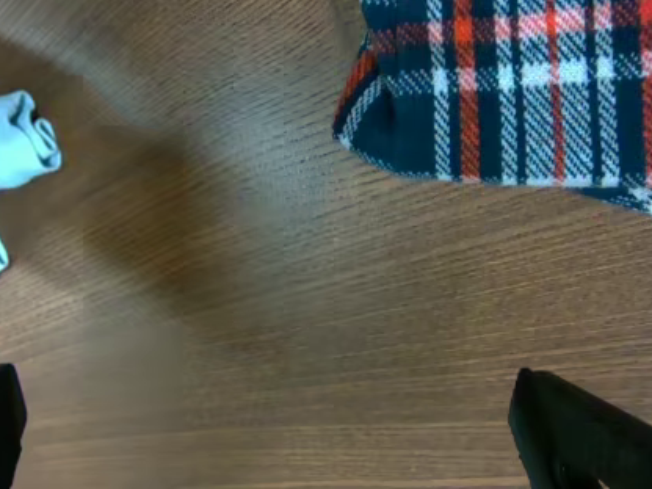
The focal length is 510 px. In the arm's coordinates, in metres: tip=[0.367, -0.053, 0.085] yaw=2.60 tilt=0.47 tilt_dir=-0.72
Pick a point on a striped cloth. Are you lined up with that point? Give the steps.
Striped cloth: at (571, 60)
Spot straight below the gripper: (403, 223)
Offset right in the image ≈ 0.040 m
Offset up in the image ≈ 0.057 m
Image right, in the arm's axes = (cos(yaw), sin(yaw)) = (cos(2.60), sin(2.60)) = (-0.857, 0.516)
Image up, in the arm's axes = (-sin(yaw), cos(yaw)) = (-0.516, -0.857)
Move = offset right × image right + offset up × image up = 0.040 × (-0.857, 0.516) + 0.057 × (-0.516, -0.857) = (-0.064, -0.028) m
Goal = tip + move = (0.367, -0.053) + (-0.064, -0.028) = (0.303, -0.081) m
Length of the move = √((-0.064)² + (-0.028)²) = 0.070 m
Lined up (within 0.02 m)? 0.070 ≥ 0.02, so no
